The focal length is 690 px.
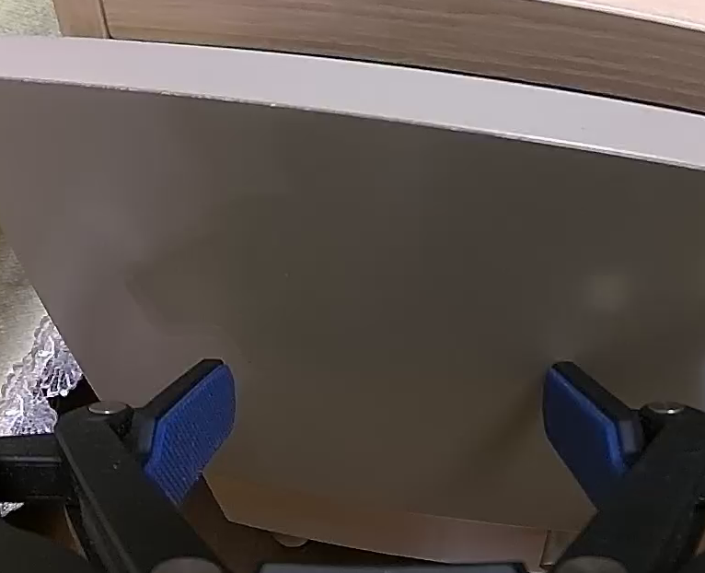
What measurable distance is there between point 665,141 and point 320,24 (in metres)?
0.092

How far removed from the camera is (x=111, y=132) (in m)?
0.127

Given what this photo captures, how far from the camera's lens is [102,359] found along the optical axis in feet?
0.618

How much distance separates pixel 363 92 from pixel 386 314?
50 mm

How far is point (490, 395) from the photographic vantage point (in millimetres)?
160

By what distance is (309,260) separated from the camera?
0.139 meters

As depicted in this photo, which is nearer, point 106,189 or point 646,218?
point 646,218

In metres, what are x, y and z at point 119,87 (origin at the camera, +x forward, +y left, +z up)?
(0.119, 0.043, 0.035)

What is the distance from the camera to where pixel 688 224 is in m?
0.112

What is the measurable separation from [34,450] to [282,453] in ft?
0.360

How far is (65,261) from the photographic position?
0.526 ft

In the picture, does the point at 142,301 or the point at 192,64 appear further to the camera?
the point at 142,301

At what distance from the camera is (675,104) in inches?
6.16

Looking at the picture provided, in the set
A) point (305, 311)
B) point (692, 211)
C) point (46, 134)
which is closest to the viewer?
point (692, 211)

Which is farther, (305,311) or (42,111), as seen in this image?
(305,311)

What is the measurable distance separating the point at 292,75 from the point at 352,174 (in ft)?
0.067

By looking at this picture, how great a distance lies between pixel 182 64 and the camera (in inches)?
4.74

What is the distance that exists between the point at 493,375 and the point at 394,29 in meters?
0.084

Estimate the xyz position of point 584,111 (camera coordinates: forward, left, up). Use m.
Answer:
(0.111, -0.039, 0.029)

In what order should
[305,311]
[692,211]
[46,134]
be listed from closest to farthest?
[692,211] → [46,134] → [305,311]

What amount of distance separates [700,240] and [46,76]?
4.97 inches

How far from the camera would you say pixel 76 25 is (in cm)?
17.7

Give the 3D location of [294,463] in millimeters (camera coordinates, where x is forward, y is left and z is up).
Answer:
(202, 18, -53)
